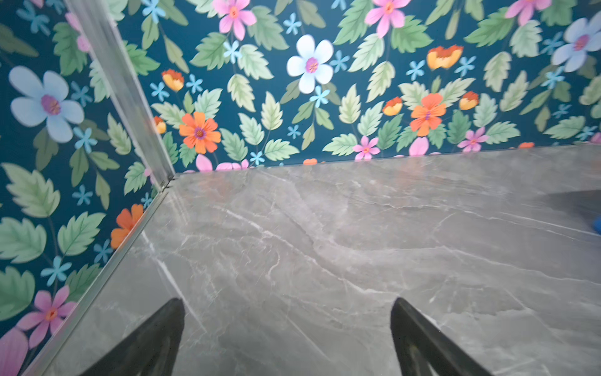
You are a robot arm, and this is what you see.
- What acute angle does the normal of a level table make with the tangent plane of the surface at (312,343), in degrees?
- 90°.
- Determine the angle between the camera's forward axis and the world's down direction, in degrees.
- 55°.
